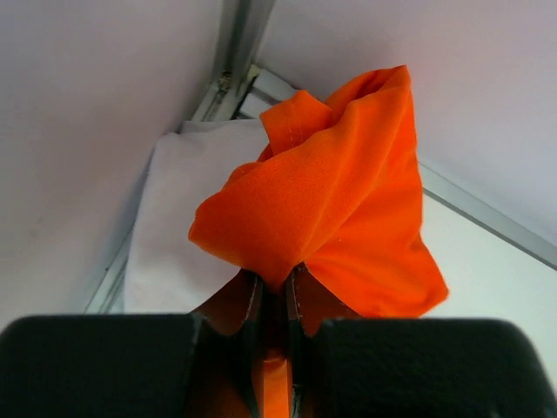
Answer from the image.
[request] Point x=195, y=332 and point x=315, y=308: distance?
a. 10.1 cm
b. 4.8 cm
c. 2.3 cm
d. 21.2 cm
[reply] b
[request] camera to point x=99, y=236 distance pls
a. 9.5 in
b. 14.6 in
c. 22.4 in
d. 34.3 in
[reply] a
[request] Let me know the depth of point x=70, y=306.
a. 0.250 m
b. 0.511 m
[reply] a
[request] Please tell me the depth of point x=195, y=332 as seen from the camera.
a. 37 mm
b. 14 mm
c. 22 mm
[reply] a
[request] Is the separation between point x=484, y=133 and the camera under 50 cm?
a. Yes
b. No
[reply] a
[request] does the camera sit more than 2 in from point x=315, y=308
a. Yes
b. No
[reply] a
